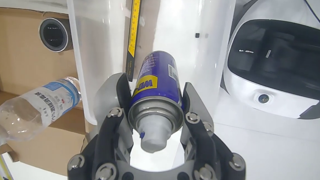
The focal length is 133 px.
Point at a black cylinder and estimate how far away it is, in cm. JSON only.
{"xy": [54, 35], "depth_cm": 20.8}
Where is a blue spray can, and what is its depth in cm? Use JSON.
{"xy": [158, 76], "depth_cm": 12.2}
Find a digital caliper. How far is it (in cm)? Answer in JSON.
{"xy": [136, 1], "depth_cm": 22.4}
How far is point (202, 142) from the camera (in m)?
0.076
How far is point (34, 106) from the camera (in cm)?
18.9
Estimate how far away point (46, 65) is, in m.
0.289
